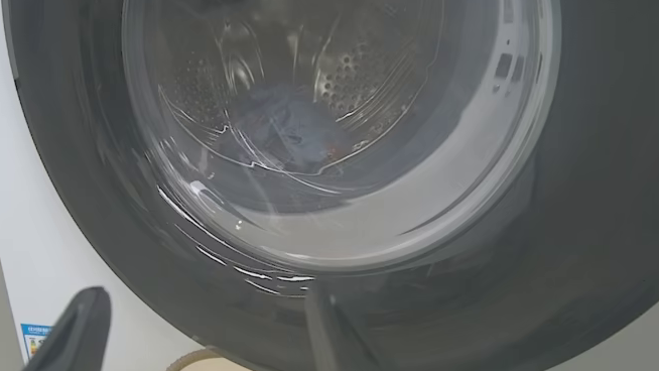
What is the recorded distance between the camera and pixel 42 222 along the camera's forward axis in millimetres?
438

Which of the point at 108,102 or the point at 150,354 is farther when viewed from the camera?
the point at 150,354

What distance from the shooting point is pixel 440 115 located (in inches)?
18.72

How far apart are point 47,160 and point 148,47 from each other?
12.9 cm

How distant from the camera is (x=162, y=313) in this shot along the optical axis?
1.348ft

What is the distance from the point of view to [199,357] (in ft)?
1.665

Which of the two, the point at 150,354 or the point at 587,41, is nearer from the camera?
the point at 587,41

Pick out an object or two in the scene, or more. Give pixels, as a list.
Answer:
- clothes (299, 136)

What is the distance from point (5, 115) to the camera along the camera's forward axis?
15.12 inches

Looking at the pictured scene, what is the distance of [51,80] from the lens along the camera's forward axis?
350 millimetres

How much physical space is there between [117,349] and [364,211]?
0.323 meters

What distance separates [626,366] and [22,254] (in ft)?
2.820

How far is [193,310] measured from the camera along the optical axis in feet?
1.343

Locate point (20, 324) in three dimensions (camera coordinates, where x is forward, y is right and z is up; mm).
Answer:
(492, -345, -158)

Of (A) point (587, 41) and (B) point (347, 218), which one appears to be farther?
(B) point (347, 218)

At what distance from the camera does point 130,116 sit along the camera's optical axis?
0.399 meters

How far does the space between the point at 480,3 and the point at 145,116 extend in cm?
28.9

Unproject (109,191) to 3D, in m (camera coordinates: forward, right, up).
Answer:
(0.401, -0.189, -0.005)
